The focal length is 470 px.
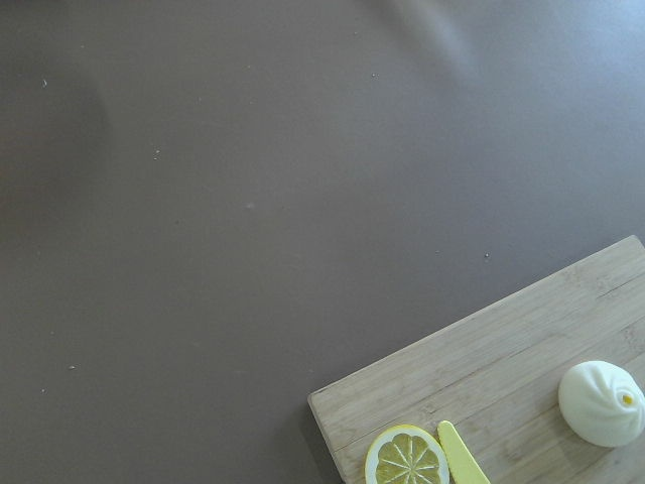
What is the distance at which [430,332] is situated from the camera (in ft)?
1.23

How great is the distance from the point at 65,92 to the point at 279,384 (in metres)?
0.32

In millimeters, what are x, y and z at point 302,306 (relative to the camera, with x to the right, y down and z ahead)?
(-16, 48, 368)

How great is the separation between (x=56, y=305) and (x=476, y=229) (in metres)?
0.34

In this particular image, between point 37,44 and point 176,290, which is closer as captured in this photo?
point 176,290

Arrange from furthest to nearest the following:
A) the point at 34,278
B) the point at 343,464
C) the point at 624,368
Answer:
the point at 624,368, the point at 34,278, the point at 343,464

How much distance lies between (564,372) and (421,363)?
0.12 meters

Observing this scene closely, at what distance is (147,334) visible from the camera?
341 millimetres

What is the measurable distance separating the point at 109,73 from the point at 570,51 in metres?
0.50

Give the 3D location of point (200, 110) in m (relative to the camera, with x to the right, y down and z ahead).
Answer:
(-0.112, -0.122, 0.426)

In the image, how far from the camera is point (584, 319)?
38.3cm

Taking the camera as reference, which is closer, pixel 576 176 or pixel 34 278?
pixel 34 278

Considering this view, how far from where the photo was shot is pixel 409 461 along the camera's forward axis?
31.6cm

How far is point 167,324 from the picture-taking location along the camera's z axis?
0.35m

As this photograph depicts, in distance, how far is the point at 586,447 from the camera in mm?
343

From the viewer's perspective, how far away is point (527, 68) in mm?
514

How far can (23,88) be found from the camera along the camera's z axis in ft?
1.34

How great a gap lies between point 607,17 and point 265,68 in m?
0.43

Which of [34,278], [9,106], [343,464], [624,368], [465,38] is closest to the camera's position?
[343,464]

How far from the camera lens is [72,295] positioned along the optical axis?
1.128ft

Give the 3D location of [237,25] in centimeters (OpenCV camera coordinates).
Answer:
(-8.7, -22.2, 47.4)

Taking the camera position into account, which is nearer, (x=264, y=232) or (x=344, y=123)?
(x=264, y=232)

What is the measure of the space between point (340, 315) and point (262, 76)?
0.802 feet
